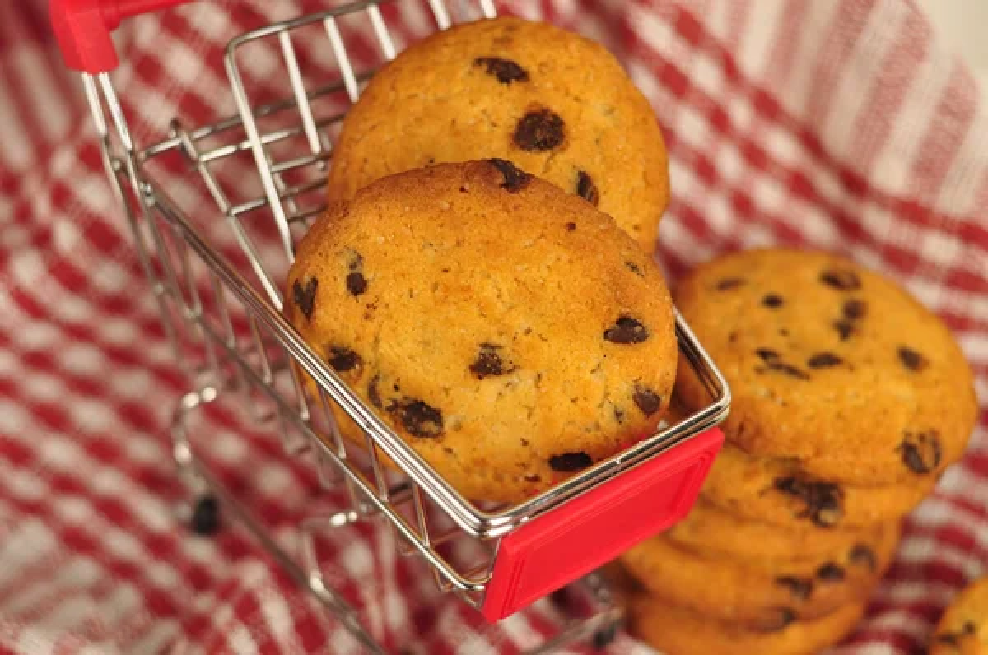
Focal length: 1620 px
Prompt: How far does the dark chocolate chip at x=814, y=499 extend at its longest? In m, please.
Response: 0.013 metres

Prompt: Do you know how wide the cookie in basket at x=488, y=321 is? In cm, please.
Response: 5.5 centimetres

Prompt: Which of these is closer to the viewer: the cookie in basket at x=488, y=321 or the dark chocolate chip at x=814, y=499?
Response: The cookie in basket

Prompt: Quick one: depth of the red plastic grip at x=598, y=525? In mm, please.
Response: 234 millimetres

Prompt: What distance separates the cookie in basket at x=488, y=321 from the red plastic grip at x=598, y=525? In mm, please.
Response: 35 millimetres

